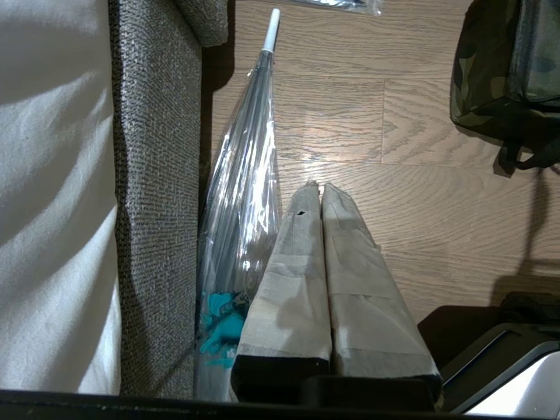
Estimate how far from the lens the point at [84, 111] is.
8.8 inches
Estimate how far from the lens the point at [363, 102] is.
23.2 inches
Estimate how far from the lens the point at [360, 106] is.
23.2 inches
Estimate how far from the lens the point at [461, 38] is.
22.8 inches
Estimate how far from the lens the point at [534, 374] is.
12.8 inches
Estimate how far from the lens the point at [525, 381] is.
12.9 inches
